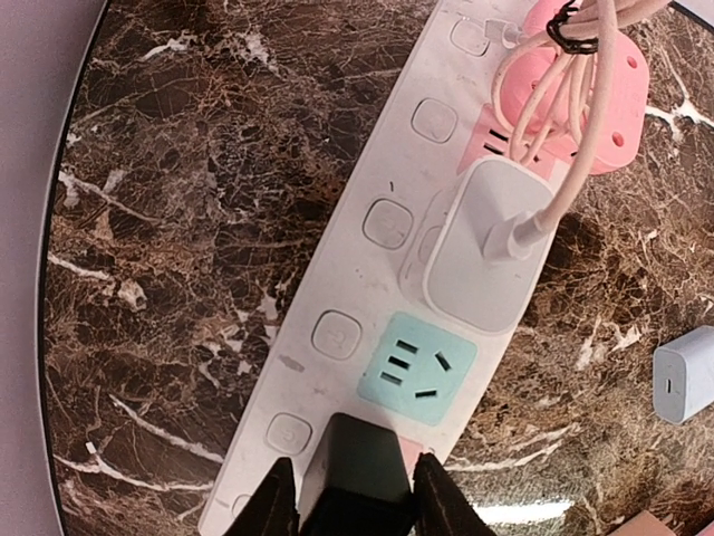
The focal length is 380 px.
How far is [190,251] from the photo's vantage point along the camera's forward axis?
0.159 m

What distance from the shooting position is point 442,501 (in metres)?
0.067

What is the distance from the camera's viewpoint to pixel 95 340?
0.527 feet

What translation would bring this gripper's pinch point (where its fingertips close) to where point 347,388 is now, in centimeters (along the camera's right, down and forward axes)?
(-0.2, -1.3, 3.6)

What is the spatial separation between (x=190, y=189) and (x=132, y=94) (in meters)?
0.065

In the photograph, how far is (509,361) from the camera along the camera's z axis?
6.27 inches

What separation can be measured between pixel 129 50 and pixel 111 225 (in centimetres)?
9.4

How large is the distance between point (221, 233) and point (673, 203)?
0.237 metres

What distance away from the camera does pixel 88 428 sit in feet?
0.531

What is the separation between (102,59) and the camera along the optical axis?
158 millimetres

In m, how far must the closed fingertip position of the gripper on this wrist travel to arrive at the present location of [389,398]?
0.039

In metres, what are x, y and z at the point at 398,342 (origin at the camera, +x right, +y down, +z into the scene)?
(0.018, 0.025, 0.128)

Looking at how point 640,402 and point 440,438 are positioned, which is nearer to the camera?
point 440,438

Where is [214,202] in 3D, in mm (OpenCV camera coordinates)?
(-58, -29, 159)

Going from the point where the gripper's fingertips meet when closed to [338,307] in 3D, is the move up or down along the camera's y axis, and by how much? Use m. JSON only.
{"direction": "up", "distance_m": 0.041}

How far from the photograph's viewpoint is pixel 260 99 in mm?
158

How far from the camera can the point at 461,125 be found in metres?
0.127

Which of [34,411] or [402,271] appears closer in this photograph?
[402,271]

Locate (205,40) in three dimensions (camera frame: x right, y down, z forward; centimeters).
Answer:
(-7.0, -11.3, 15.7)

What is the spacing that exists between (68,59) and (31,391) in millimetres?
197

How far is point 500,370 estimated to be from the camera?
0.159 m

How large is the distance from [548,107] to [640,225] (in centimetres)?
10.9

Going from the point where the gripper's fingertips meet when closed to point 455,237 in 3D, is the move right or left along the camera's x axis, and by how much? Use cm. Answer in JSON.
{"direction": "right", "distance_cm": 2.9}

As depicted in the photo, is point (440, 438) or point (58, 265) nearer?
point (440, 438)

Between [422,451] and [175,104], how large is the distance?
0.605ft
